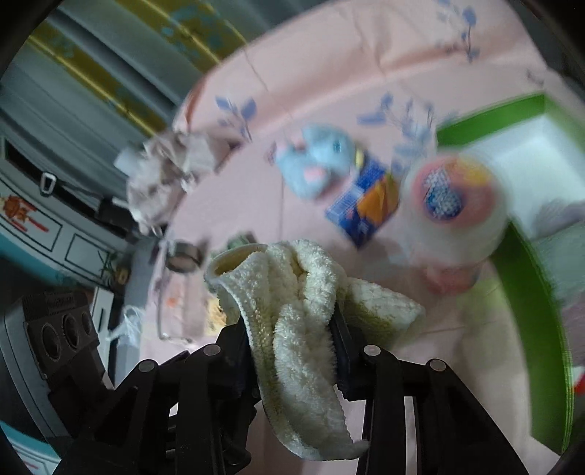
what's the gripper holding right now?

a crumpled whitish tissue or cloth

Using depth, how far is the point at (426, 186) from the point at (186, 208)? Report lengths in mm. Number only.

539

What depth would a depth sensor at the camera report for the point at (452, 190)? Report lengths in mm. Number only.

87

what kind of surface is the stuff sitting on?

The items are on a pale pink surface with blue patterns, which looks like fabric.

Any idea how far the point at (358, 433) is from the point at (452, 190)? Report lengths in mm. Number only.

193

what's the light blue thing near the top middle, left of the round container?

looks like a small soft toy

